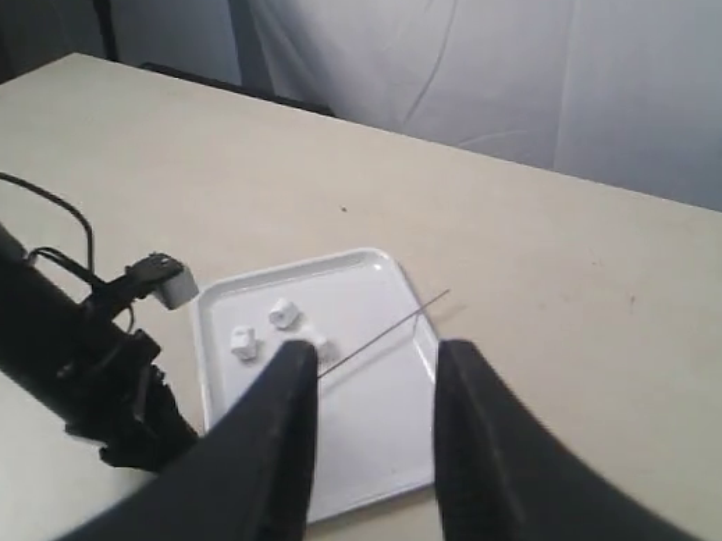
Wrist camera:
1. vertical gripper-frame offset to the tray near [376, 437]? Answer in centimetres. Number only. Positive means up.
-26.7
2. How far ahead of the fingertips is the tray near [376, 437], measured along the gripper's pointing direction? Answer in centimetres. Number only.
31.7
